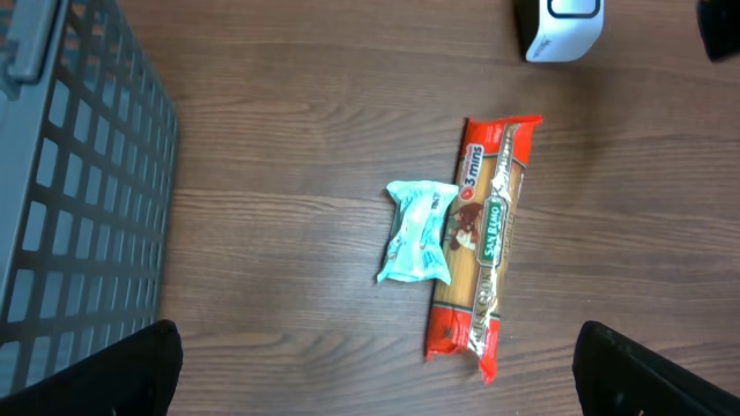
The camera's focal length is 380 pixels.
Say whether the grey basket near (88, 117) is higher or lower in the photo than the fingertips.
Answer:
In the photo, the grey basket near (88, 117) appears higher than the fingertips.
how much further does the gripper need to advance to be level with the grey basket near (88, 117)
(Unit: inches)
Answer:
Looks like 7 in.
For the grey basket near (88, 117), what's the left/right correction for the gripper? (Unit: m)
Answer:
Roughly 0.19 m left.
